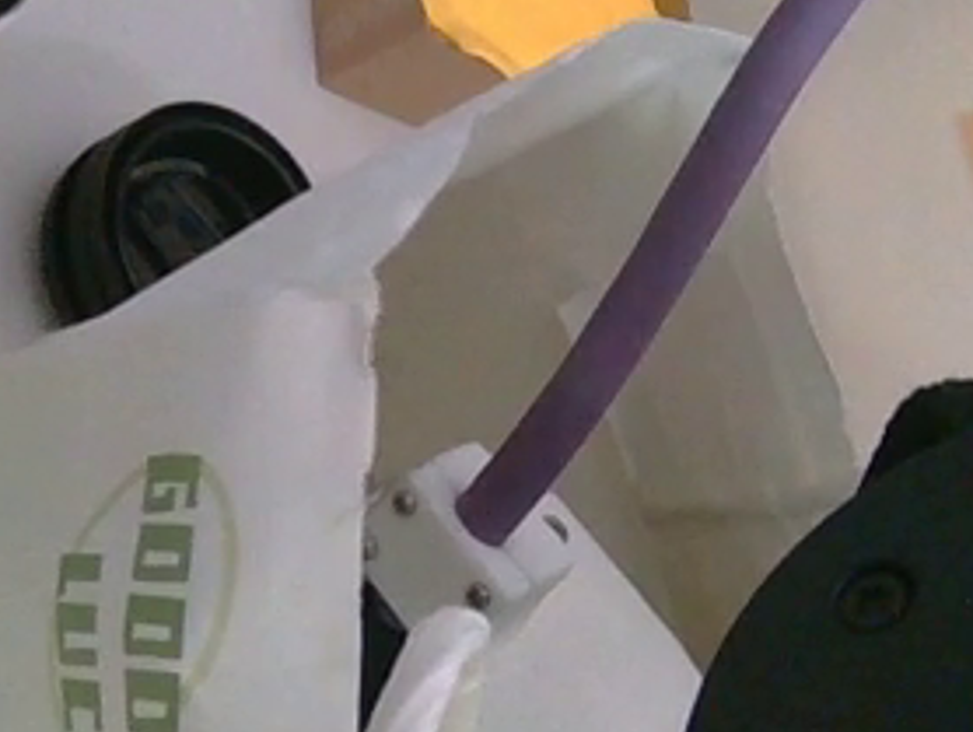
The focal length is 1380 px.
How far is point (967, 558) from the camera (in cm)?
9.9
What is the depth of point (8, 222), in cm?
43.0
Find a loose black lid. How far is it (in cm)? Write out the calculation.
Location: (162, 208)
Opposite edges: (38, 263), (265, 130)
Span in pixels = √((265 - 38)² + (263 - 130)²) = 263 px
True span ≈ 8.6 cm
Depth = focal length × true span / span in pixels = 1380 × 8.6 / 263 = 45.1 cm
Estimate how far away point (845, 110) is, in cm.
81.4
